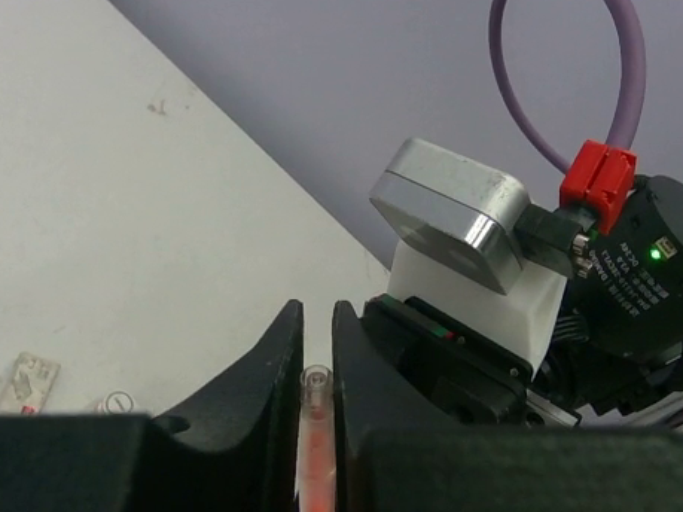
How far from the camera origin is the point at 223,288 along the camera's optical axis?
622mm

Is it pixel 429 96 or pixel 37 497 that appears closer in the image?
pixel 37 497

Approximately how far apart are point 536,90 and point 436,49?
0.420ft

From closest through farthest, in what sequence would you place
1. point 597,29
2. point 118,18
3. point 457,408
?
1. point 457,408
2. point 597,29
3. point 118,18

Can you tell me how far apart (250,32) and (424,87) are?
0.843 feet

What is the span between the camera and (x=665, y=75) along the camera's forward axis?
60.4cm

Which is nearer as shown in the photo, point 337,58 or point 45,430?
point 45,430

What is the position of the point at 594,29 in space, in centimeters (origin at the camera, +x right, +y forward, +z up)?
(27.3, 61.4, 24.5)

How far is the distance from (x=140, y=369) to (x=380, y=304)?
0.379 metres

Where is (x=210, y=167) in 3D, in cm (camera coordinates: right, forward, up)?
(-16.3, 72.3, 11.1)

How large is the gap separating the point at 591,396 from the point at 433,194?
0.167m

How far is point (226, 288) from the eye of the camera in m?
0.625

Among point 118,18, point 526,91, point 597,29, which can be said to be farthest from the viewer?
point 118,18

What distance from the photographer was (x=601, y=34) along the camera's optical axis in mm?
613

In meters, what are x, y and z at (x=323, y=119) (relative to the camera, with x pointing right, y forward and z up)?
(-0.025, 0.797, 0.188)

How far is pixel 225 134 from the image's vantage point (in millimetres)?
782

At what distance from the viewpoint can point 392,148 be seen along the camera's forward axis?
0.772 meters

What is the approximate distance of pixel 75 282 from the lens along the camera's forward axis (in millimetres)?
527

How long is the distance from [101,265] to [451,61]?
457 millimetres

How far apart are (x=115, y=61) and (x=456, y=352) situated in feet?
2.323

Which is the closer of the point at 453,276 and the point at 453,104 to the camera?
the point at 453,276

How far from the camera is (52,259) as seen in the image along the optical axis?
1.731ft

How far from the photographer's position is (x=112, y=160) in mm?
640
